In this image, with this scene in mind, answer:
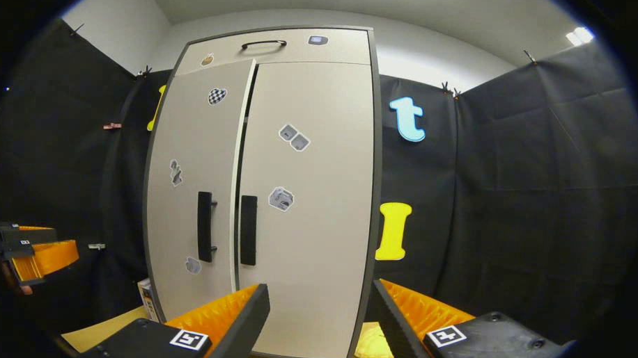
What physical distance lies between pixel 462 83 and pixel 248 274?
1683 mm

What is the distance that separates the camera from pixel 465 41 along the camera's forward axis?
4.315 feet

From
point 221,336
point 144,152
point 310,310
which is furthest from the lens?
point 144,152

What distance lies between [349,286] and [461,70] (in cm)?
172.8

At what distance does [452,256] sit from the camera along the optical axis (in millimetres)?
941

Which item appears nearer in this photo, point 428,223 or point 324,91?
point 324,91

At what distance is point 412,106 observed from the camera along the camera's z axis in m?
1.066

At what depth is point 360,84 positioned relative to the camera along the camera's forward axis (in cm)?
41.9

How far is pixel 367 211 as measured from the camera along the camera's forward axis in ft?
1.279

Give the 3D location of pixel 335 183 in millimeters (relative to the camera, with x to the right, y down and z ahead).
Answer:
(29, 8, 391)

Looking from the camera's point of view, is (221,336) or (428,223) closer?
(221,336)

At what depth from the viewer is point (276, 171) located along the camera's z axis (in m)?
0.388

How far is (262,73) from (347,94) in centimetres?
18.6

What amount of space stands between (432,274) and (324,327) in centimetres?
89.5

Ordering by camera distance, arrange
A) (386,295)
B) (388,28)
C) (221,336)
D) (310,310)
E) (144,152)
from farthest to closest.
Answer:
(388,28), (144,152), (310,310), (386,295), (221,336)

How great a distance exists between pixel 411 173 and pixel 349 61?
751 mm

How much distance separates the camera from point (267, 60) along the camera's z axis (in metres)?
0.459

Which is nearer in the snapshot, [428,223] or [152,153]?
[152,153]

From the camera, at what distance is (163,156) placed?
1.317 feet

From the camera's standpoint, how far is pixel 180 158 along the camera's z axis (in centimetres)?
39.6

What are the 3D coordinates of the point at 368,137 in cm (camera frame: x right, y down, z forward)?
(9.2, -8.9, 40.4)

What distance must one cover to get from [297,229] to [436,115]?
3.644ft

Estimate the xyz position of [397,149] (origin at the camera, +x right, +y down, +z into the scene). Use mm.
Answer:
(379, -162, 1026)
